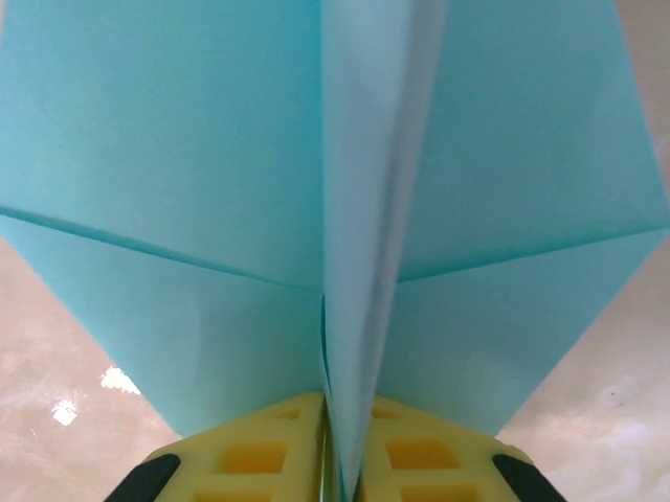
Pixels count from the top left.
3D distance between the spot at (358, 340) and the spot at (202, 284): 1.3 inches
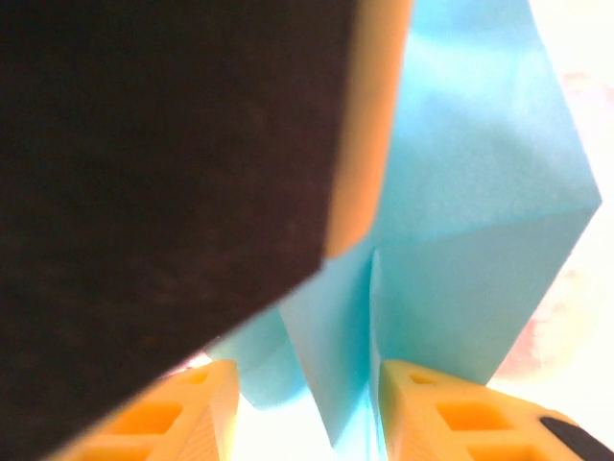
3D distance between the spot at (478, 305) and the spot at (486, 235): 0.6 inches
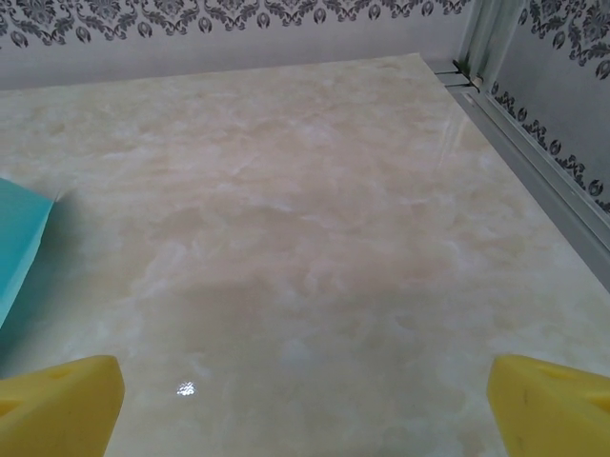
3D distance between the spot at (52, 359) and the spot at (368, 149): 10.2 inches
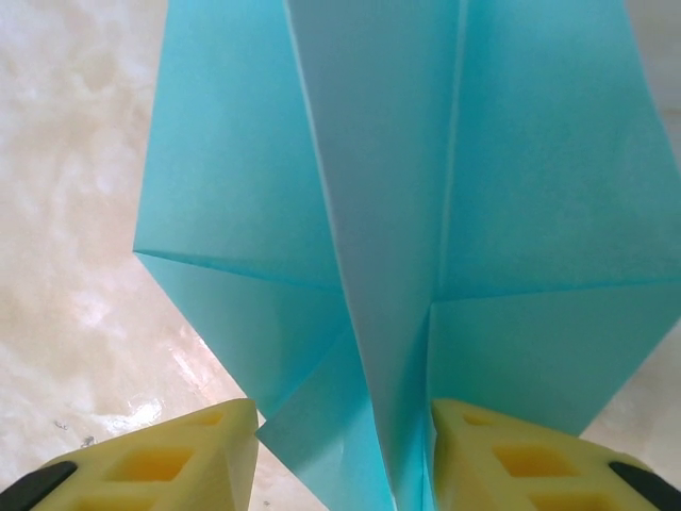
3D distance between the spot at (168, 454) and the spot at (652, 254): 4.2 inches
